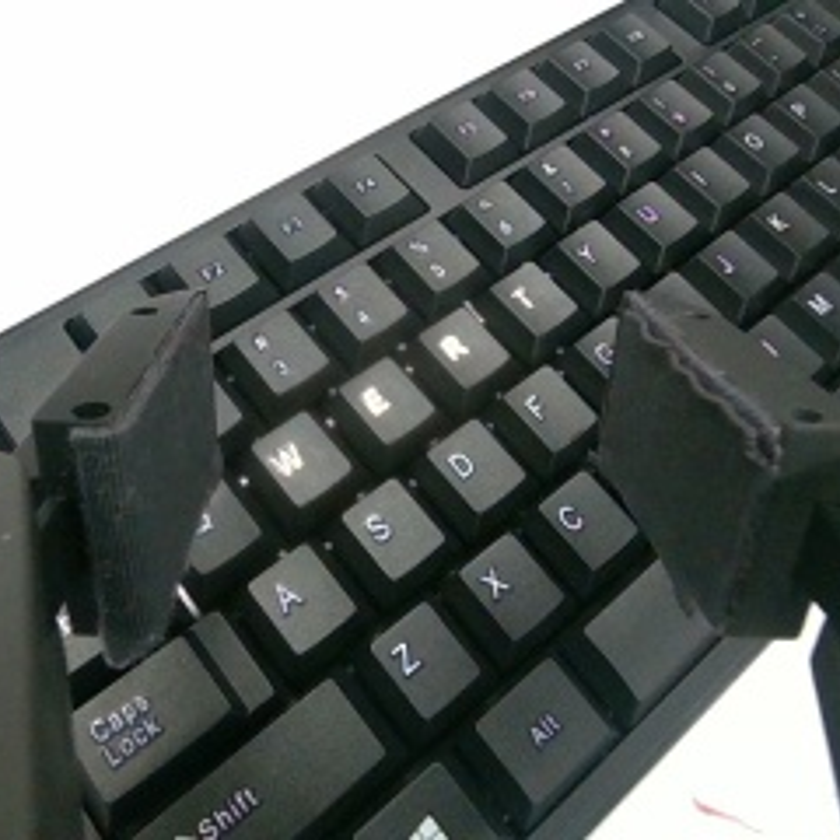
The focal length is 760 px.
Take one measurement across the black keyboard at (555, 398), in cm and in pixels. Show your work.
Actual size ≈ 13.0 cm
Opposite edges: (406, 119), (713, 693)
Apparent size = √((713 - 406)² + (693 - 119)²) = 651 px
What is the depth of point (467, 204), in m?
0.16
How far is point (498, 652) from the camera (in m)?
0.12
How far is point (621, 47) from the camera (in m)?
0.18
